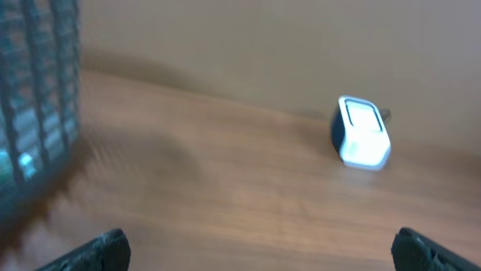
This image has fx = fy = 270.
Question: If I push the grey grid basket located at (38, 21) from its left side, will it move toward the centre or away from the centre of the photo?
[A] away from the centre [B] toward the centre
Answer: [B] toward the centre

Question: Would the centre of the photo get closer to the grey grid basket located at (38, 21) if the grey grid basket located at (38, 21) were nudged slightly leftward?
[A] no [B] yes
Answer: [A] no

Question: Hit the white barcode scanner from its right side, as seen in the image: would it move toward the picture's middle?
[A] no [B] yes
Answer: [B] yes

